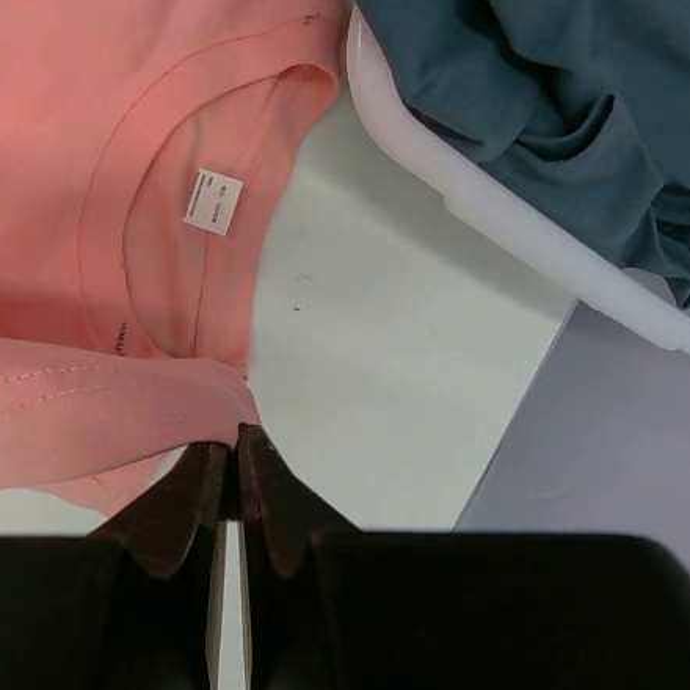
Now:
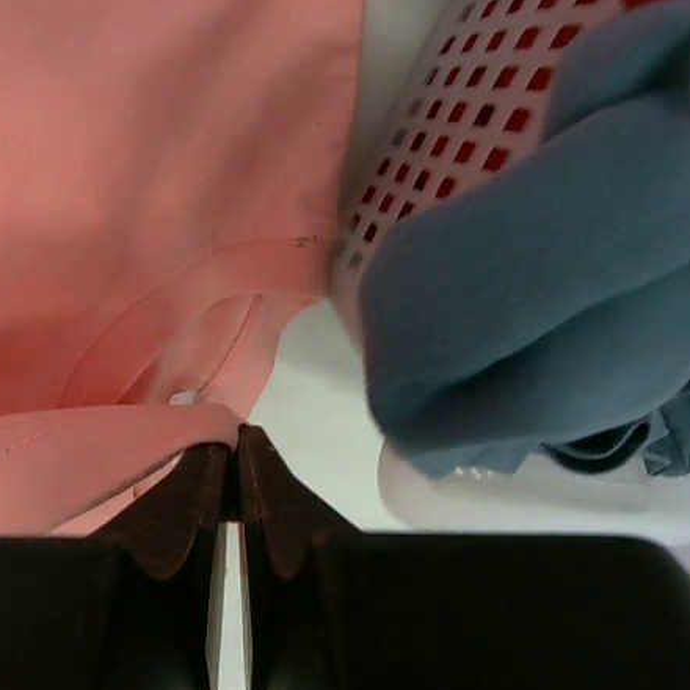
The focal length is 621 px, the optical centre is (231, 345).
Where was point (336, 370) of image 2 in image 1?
[361, 190]
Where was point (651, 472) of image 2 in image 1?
[681, 302]
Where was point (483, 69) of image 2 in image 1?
out of view
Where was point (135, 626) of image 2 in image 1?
on the gripper
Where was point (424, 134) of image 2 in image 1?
out of view
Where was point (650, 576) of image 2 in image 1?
on the gripper
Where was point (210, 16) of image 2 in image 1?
out of view
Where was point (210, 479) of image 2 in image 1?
on the gripper
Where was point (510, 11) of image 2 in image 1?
out of view
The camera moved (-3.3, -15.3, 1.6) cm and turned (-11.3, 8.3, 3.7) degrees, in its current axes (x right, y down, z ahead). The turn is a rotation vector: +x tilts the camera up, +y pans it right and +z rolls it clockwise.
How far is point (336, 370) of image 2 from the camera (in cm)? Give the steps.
In image 1: (361, 190)
Lens distortion: small
With the camera's turn undone = (361, 190) rotated by (11.3, -8.3, -3.7) degrees = (260, 50)
Parallax in y = 50 − 370 = -320 px
Pixels from centre = 50 − 345 = -295 px
Depth = (focal length × move down − pixels from centre × move ahead) ÷ parallax = (621 × (-15.3) − (-295) × 1.6) ÷ (-320) = (-9501.3 − (-472)) ÷ (-320) = -9029.3 ÷ (-320) = 28.2 cm
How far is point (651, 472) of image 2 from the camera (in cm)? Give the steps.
In image 1: (681, 302)
Lens distortion: too large to triangulate
Depth by eye ≈ 28.8 cm
